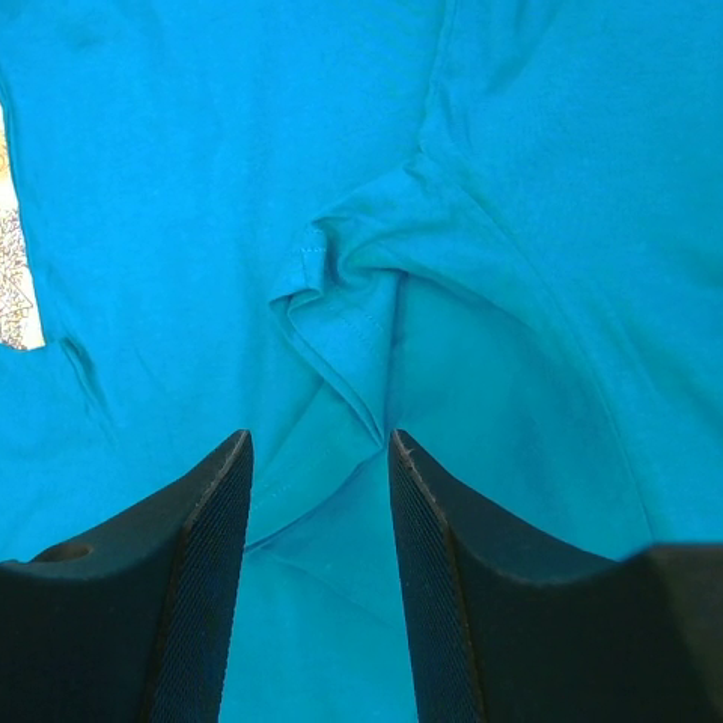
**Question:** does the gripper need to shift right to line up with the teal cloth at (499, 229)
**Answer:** Yes

